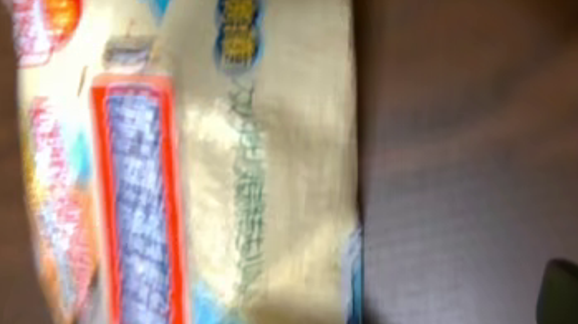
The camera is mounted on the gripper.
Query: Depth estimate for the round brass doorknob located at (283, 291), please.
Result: can't see any round brass doorknob
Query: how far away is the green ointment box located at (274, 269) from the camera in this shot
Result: not visible
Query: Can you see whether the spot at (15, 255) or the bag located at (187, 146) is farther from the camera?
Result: the spot at (15, 255)
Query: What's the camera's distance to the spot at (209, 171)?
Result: 14.5 cm
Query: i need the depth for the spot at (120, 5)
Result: 14.3 cm
